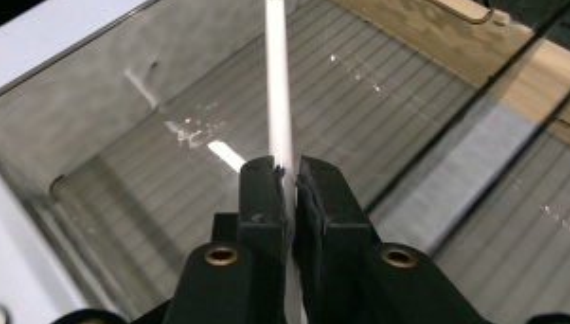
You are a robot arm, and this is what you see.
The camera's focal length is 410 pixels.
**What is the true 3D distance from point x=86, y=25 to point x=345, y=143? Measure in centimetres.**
The distance is about 21.7 centimetres.

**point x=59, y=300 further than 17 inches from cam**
no

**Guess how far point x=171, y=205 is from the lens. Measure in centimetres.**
Roughly 23.2 centimetres from the viewpoint.

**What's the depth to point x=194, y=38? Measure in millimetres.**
It's roughly 251 millimetres from the lens.

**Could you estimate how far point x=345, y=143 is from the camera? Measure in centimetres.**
Depth: 25.4 centimetres.

